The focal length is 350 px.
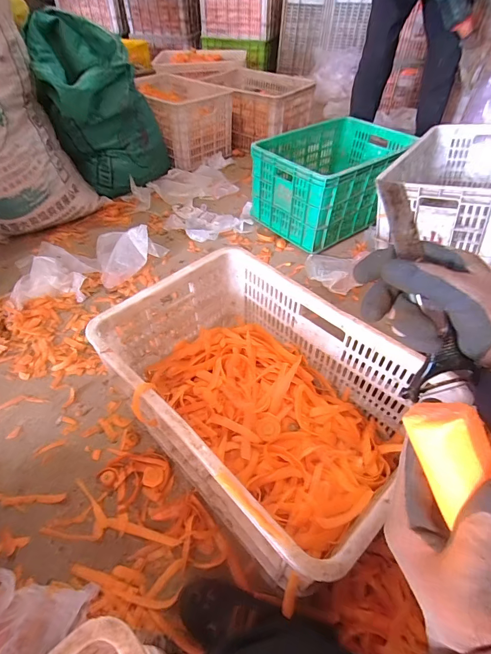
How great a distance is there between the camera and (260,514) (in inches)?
15.56

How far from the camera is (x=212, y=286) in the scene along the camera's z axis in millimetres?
771

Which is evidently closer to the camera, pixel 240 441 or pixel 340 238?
pixel 240 441

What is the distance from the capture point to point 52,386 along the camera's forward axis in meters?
0.824

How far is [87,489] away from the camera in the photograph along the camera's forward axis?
66.6 cm

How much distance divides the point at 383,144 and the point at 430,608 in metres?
1.444

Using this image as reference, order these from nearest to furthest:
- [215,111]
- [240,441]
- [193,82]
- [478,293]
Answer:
[478,293], [240,441], [215,111], [193,82]

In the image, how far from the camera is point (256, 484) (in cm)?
60.4

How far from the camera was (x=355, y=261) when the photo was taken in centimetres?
116.3

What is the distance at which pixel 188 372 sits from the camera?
737 millimetres

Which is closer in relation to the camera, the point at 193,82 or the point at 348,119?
the point at 348,119

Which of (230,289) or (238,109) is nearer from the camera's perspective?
(230,289)

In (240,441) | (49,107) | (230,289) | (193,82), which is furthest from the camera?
(193,82)

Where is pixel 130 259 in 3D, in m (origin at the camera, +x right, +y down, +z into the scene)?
(-0.365, -0.212, 1.100)

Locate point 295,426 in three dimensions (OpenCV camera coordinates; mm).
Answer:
(93, 189, 659)

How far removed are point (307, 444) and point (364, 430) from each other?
0.132 metres

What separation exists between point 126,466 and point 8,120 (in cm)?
107.7

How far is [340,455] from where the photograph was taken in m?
0.619

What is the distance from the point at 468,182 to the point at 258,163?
76.0 centimetres

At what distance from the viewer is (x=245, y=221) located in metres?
1.291

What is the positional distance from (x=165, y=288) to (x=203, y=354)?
0.165 metres

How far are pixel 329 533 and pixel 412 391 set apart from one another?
0.301 m

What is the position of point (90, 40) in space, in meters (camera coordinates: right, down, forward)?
(-0.551, -1.021, 1.252)
